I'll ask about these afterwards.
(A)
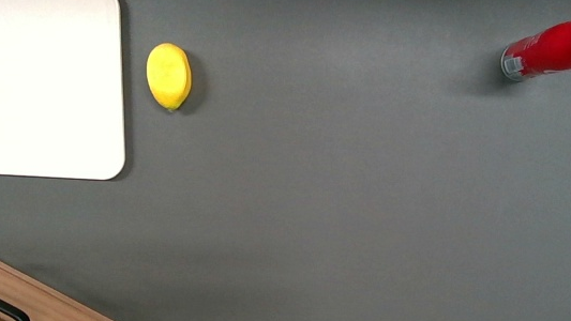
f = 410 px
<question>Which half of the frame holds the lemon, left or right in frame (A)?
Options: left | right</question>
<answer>left</answer>
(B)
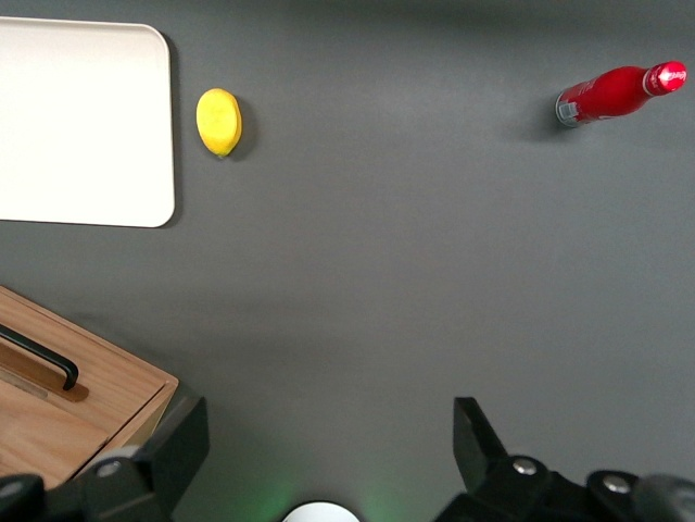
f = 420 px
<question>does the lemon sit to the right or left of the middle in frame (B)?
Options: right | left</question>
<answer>left</answer>
